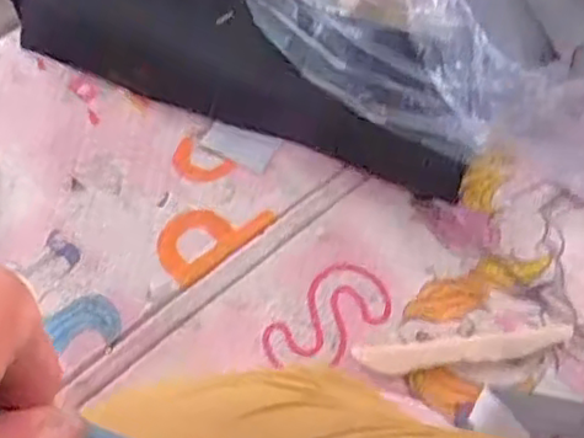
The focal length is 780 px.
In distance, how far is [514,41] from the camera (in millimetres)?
744

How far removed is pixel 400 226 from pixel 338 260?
0.238 feet

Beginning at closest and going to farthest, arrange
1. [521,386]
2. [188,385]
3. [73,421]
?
[73,421] < [188,385] < [521,386]

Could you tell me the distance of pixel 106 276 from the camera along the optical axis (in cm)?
72.8

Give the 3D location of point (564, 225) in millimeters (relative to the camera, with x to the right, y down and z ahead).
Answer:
(270, 7, 781)

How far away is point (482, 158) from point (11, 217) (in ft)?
1.539

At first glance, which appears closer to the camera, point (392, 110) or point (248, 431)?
point (248, 431)

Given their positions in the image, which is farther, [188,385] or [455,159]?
[455,159]

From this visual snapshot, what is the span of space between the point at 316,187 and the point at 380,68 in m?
0.148

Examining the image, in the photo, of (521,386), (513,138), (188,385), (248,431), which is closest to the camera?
(248,431)

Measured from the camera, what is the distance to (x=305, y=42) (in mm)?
841

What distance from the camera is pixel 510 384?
0.708m

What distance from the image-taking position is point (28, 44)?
2.814 ft

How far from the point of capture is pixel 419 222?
78.2cm

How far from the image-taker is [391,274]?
0.756m

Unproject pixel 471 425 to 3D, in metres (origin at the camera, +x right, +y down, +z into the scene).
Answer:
(0.157, 0.180, 0.687)

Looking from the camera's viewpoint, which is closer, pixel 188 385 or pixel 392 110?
pixel 188 385

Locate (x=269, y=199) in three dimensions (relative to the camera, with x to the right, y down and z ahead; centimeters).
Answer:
(-2.2, -1.9, 78.3)

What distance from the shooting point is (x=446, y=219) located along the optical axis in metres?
0.784

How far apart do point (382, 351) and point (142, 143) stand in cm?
32.6

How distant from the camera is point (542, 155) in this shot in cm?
77.9

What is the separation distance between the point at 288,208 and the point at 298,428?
486mm

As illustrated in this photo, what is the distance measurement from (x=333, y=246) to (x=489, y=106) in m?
0.209
